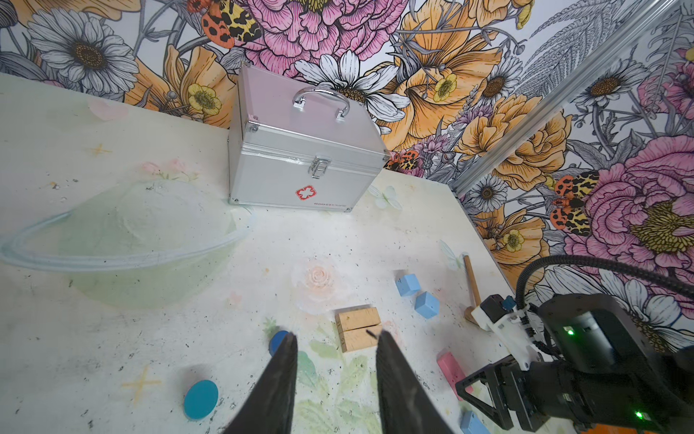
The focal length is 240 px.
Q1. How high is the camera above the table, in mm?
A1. 356mm

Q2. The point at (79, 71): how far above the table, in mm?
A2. 24mm

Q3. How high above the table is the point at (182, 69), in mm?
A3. 85mm

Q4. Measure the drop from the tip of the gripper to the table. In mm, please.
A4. 262mm

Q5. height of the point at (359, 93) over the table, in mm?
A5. 159mm

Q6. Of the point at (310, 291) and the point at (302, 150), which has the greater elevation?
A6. The point at (302, 150)

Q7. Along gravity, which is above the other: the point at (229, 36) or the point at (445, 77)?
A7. The point at (445, 77)

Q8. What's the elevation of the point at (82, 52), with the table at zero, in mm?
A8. 58mm

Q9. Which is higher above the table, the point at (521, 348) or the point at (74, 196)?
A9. The point at (521, 348)

